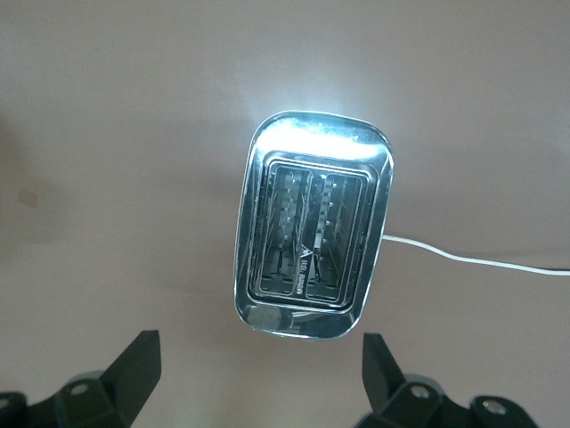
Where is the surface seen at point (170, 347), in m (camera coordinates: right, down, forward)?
(-0.206, 0.233, 0.606)

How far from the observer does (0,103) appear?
519 millimetres

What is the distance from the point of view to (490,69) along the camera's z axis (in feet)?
1.64

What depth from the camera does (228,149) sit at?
1.741 feet

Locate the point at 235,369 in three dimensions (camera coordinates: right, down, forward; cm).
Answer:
(-9.3, 27.5, 61.4)

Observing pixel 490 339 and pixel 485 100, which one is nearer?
pixel 485 100

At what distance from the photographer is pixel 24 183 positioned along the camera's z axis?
542 mm

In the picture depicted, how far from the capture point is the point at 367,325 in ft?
1.94

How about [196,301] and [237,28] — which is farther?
[196,301]

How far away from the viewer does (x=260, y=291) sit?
38.6cm

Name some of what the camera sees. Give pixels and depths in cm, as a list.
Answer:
- toaster [312,235]: 37.0 cm

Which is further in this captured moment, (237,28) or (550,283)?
(550,283)

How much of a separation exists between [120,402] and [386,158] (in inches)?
11.98

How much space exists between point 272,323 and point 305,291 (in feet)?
0.18

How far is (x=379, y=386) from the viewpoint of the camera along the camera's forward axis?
0.400ft

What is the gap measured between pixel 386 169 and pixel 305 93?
0.730 ft

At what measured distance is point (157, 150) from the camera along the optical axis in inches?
20.93

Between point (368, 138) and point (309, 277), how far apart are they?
0.16m
